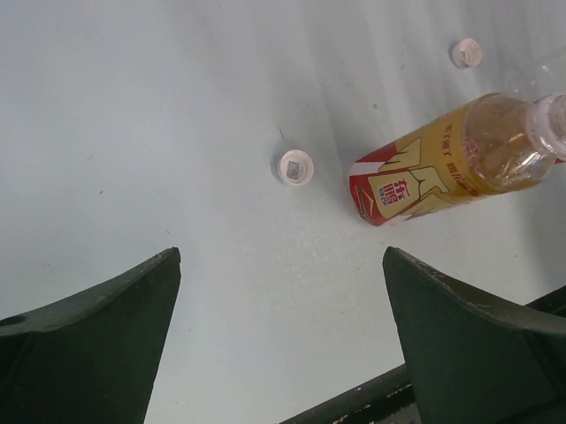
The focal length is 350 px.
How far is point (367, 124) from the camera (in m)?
0.338
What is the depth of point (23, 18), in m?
0.250
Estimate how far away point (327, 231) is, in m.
0.313
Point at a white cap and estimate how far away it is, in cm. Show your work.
Pixel: (295, 168)
Edge pixels: (295, 149), (295, 185)
Size in the image = 185 − 149 = 36 px
Real size ≈ 3.1 cm
Distance = focal length × real size / size in the image = 350 × 3.1 / 36 = 30.1 cm
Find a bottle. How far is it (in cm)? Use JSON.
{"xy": [496, 146], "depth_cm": 19.2}
